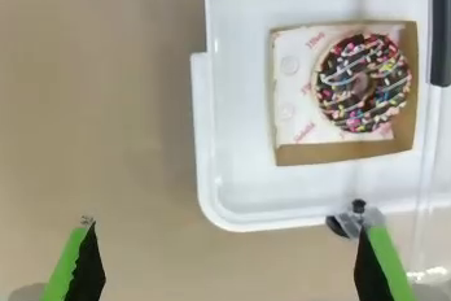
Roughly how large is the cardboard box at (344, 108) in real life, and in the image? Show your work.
Physical span ≈ 13.0 cm
Edge pixels: (344, 22), (344, 160)
Apparent span = 160 - 22 = 138 px
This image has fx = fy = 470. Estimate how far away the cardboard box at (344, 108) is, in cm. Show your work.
Depth = focal length × physical span / apparent span = 470 × 13.0 / 138 = 44.3 cm
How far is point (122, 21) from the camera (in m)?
0.419
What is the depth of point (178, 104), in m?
0.443
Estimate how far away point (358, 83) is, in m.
0.411
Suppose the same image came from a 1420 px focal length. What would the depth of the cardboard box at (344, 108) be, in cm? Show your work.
Depth = focal length × physical span / apparent span = 1420 × 13.0 / 138 = 133.8 cm
